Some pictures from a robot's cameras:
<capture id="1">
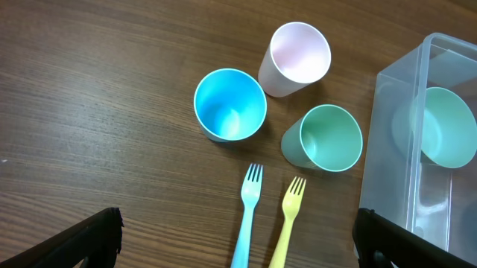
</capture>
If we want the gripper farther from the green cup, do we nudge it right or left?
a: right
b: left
b
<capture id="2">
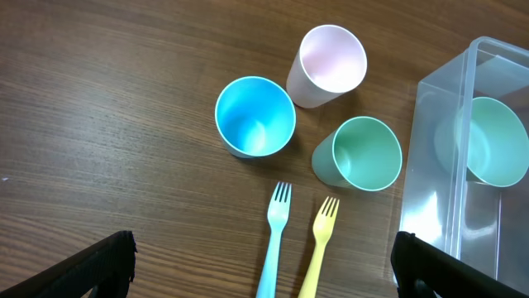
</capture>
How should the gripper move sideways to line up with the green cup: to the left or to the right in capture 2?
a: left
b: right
b
